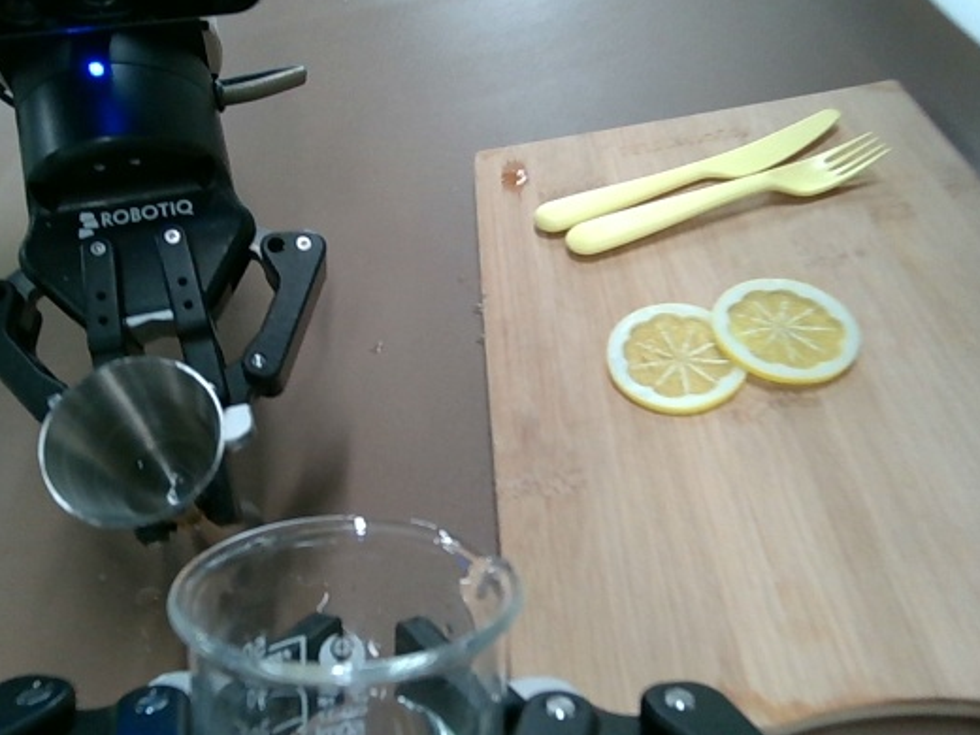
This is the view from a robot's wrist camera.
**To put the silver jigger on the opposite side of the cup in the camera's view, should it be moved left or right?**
right

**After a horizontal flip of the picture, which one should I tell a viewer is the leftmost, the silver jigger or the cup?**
the cup

